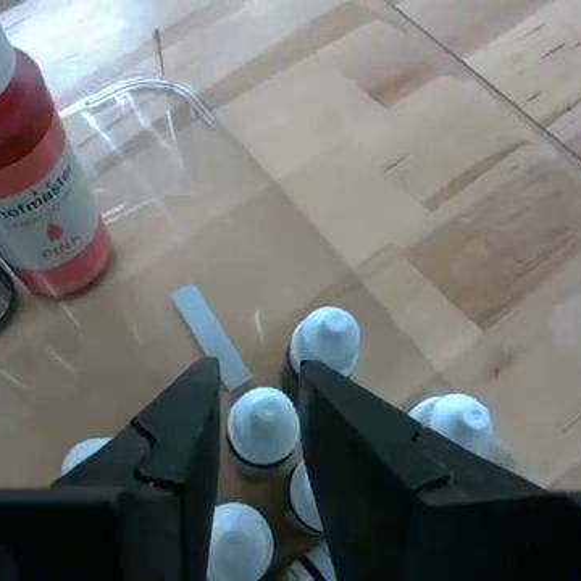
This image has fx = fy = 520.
[request] Quick one: gripper-relative move to the tiny white-capped bottle at <304, 517>, all three components?
[reply] Should be 12 mm to the right, 48 mm down and 14 mm forward.
[request] how far to strafe and how far to raise or lower to aim at the white cap at <242, 535>
[reply] The offset is 5 mm to the left and 43 mm down.
